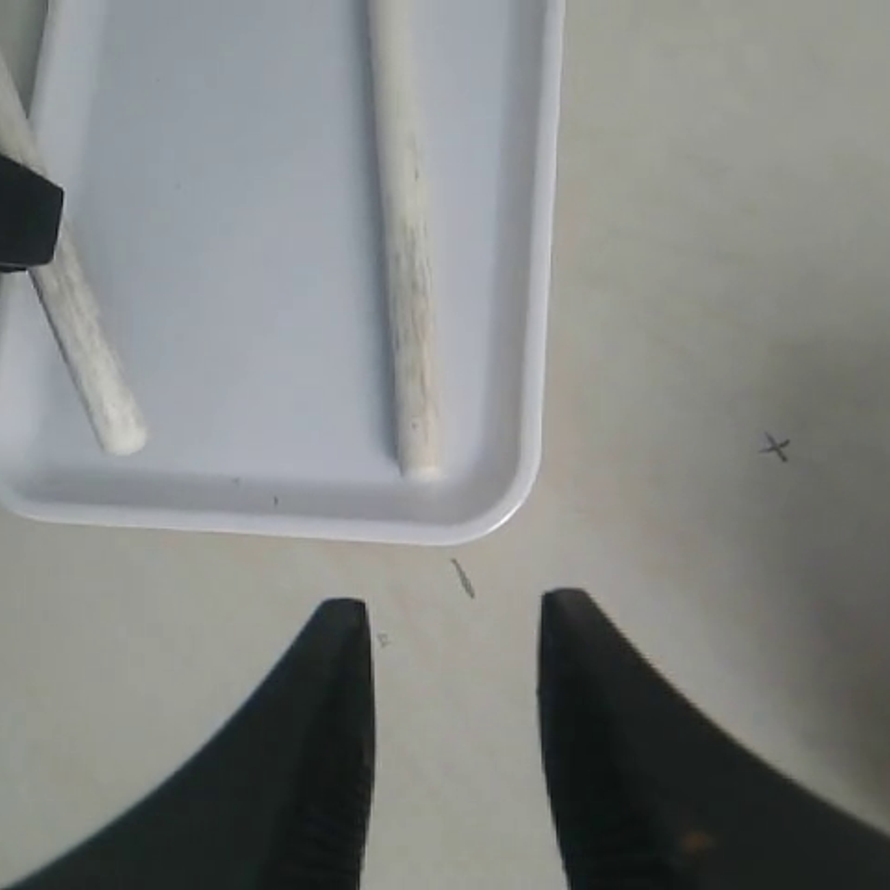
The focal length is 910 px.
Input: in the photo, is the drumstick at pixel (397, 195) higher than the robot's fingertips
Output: Yes.
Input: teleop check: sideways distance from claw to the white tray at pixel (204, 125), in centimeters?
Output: Left: 8.7 centimeters.
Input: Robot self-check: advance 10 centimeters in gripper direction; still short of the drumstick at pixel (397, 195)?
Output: Yes.
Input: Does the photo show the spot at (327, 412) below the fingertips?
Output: No.
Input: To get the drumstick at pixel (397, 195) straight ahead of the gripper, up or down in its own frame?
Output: Up.
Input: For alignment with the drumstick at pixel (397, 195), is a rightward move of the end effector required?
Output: No.
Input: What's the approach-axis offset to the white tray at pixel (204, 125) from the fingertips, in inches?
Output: 10.4 inches.
